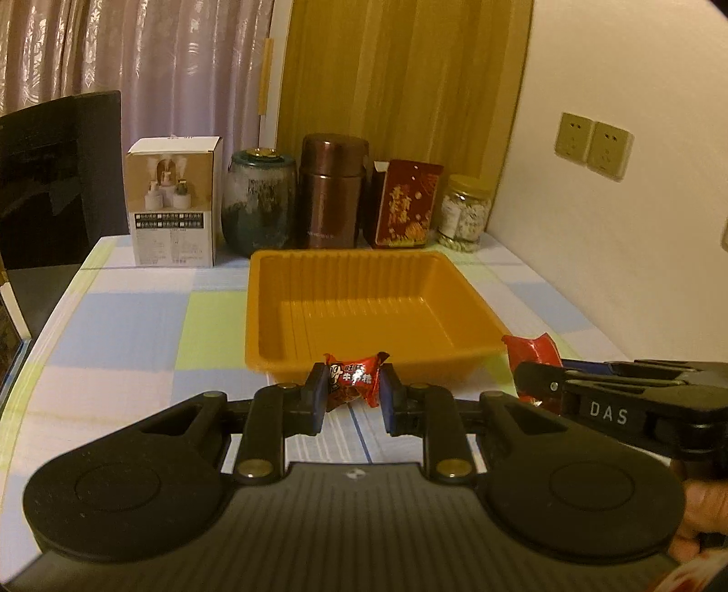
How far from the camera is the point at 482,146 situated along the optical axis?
2.181 feet

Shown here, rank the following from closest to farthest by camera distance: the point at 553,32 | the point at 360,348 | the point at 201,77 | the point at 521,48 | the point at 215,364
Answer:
1. the point at 215,364
2. the point at 360,348
3. the point at 553,32
4. the point at 521,48
5. the point at 201,77

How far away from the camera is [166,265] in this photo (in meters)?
0.471

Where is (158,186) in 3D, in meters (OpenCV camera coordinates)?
(-0.276, -0.144, 0.404)

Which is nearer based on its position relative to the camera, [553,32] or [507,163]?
[553,32]

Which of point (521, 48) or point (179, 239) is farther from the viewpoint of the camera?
point (521, 48)

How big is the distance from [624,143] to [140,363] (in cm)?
76.6

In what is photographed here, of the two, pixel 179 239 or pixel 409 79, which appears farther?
pixel 409 79

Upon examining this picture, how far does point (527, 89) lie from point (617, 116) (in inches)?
9.79

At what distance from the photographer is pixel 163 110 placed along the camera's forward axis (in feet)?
3.589

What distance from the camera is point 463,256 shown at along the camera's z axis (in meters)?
0.654

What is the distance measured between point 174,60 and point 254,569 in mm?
1528

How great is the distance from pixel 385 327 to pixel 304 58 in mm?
459

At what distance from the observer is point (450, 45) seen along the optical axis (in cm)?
52.0

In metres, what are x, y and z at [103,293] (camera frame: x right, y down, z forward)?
(-0.364, 0.006, 0.393)

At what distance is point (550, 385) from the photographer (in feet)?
0.563

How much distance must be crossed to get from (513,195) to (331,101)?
0.448m

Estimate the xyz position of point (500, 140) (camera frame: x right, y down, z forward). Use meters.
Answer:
(0.328, -0.333, 0.667)

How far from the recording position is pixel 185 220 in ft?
1.458

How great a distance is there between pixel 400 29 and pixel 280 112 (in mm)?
271

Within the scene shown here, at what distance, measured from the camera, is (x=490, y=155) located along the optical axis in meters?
0.682

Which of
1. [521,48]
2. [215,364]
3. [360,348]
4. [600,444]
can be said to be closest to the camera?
[600,444]

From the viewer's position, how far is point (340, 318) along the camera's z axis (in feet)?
1.442
